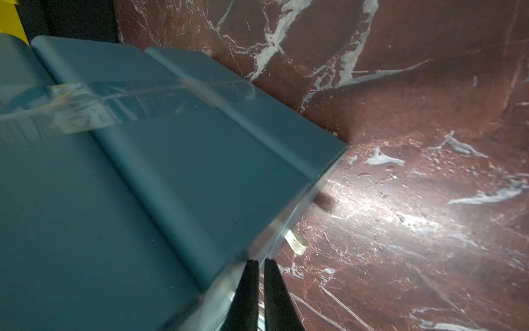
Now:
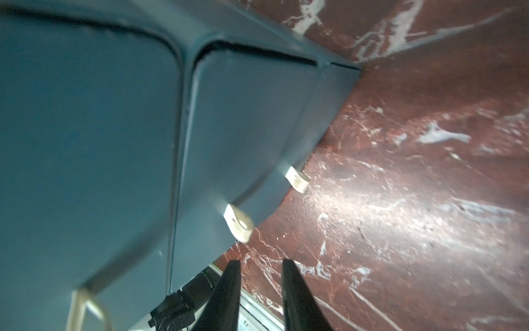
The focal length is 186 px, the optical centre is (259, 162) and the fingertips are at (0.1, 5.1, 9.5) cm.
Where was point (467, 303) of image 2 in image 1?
[409, 297]
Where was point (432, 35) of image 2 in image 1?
[372, 74]
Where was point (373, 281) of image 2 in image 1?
[337, 279]
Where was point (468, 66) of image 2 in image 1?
[400, 103]
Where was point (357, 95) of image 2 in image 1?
[317, 119]
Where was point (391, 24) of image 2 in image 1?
[340, 61]
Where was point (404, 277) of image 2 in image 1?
[361, 276]
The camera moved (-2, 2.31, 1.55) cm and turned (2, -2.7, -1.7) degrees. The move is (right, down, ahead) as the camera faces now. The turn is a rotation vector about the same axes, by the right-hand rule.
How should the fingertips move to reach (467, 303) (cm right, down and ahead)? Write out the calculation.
Match in image 1: (409, 297)
Lens distortion: small
Corrected for the turn = (409, 297) rotated by (-2, 2.7, 1.7) degrees = (424, 318)
Disparity in x = 424 − 467 = -43 px
Pixels from centre = 424 − 259 = 165 px
Depth = (focal length × move right − pixels from centre × move ahead) ÷ disparity = (186 × (-2) − 165 × 1.55) ÷ (-43) = (-372 − 255.75) ÷ (-43) = -627.75 ÷ (-43) = 14.6 cm
Right of the camera ≈ 16.3 cm
Down from the camera ≈ 10.3 cm
From the fingertips = (right, down, depth) − fingertips = (16.3, 10.3, 14.6) − (0.1, 5.1, 9.5) = (16.2, 5.2, 5.1) cm
Between the fingers? no
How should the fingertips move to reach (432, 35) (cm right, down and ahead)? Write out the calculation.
Match in image 1: (372, 74)
Lens distortion: small
Corrected for the turn = (372, 74) rotated by (-2, 2.7, 1.7) degrees = (385, 83)
Disparity in y = 83 − 35 = 48 px
Pixels from centre = 83 − 162 = -79 px
Depth = (focal length × move down − pixels from centre × move ahead) ÷ disparity = (186 × 2.31 − (-79) × 1.55) ÷ 48 = (429.66 − (-122.45)) ÷ 48 = 552.11 ÷ 48 = 11.5 cm
Right of the camera ≈ 10.7 cm
Down from the camera ≈ -7.4 cm
From the fingertips = (right, down, depth) − fingertips = (10.7, -7.4, 11.5) − (0.1, 5.1, 9.5) = (10.6, -12.5, 2.0) cm
Between the fingers? no
